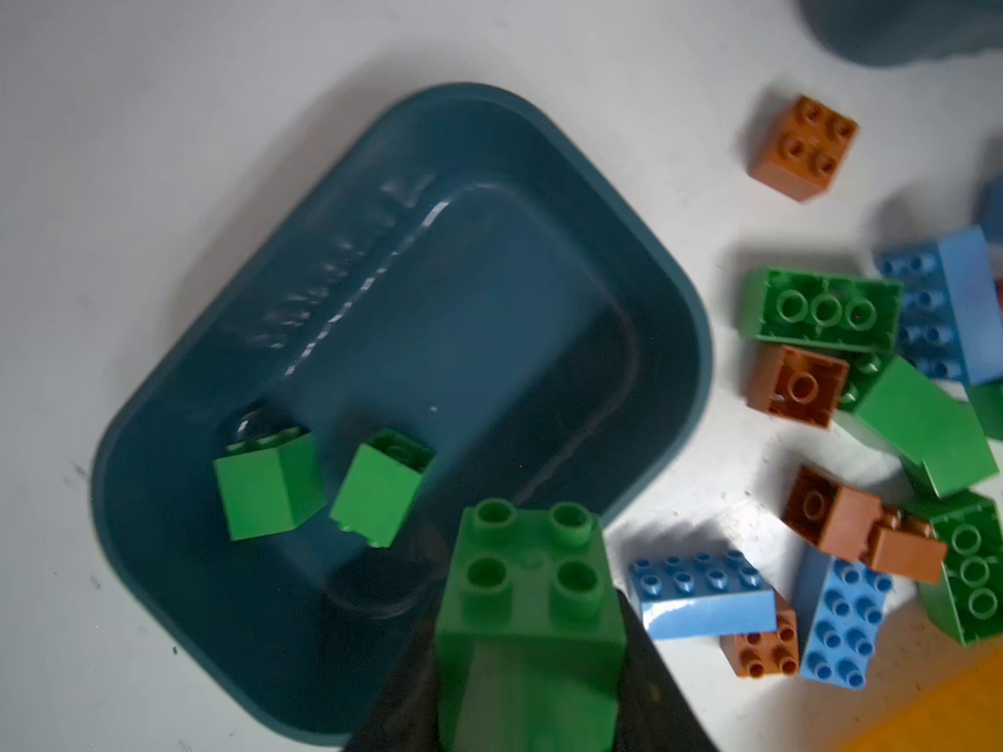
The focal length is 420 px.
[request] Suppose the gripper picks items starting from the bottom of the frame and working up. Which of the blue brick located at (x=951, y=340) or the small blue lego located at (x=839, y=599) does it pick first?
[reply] The small blue lego.
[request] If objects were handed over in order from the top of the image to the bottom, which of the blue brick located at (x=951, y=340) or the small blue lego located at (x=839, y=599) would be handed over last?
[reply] The small blue lego.
